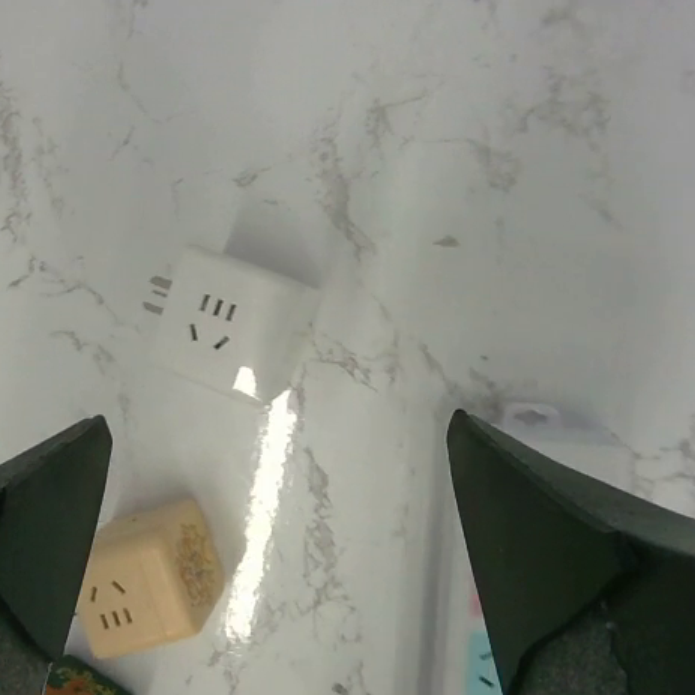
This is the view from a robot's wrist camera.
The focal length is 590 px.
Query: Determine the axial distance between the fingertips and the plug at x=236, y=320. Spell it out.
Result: Nine centimetres
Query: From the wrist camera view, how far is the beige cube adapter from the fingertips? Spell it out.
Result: Seventeen centimetres
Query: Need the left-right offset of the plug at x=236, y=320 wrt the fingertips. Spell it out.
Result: Two centimetres to the left
